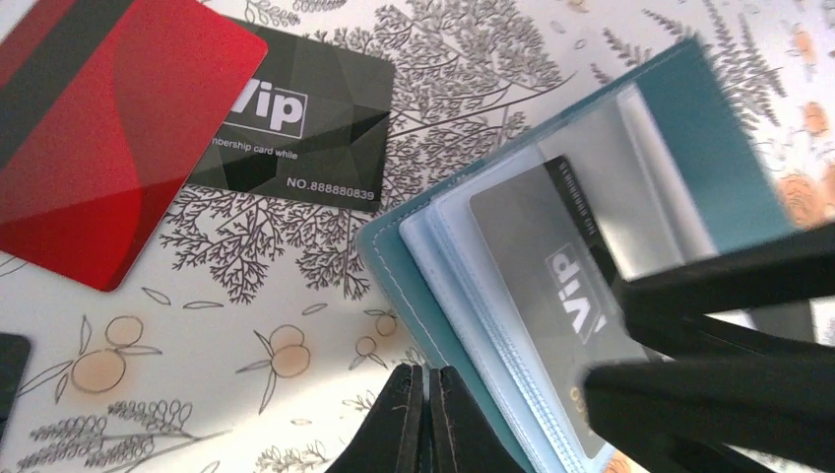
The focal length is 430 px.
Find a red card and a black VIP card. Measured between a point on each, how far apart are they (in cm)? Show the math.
Red card: at (126, 73), depth ≈ 11.9 cm
Black VIP card: at (296, 148), depth ≈ 13.2 cm
Offset in the image plane ≈ 4.8 cm
Depth offset = 13.2 − 11.9 = 1.3 cm
Distance = √(offset in the image plane² + depth offset²) = √(4.8² + 1.3²) = 5.0 cm
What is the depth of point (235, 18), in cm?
13.1
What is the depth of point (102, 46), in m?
0.118
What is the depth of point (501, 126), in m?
0.160
